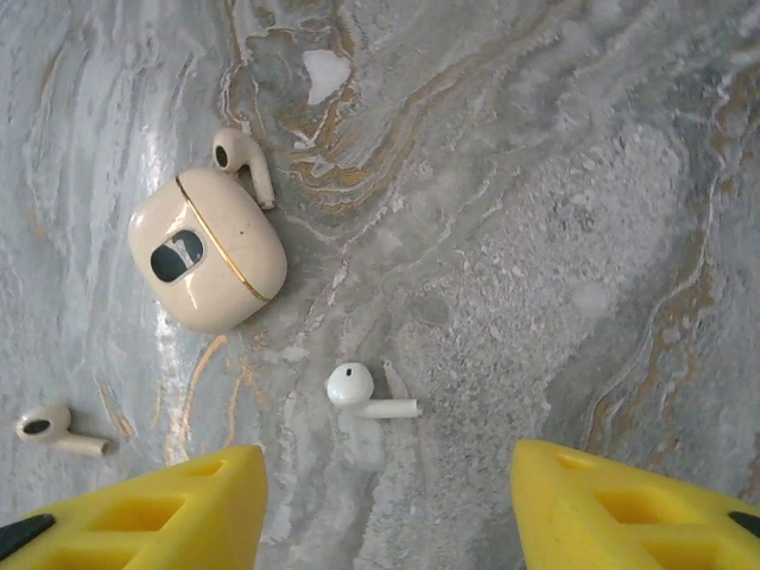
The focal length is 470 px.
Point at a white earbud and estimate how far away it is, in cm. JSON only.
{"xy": [365, 394], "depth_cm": 15.9}
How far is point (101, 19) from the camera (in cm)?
18.4
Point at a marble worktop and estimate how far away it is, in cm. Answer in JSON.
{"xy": [570, 178], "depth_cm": 16.3}
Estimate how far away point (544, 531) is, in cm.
7.3
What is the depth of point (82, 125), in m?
0.18
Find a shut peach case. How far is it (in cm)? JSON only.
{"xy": [208, 249], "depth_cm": 14.8}
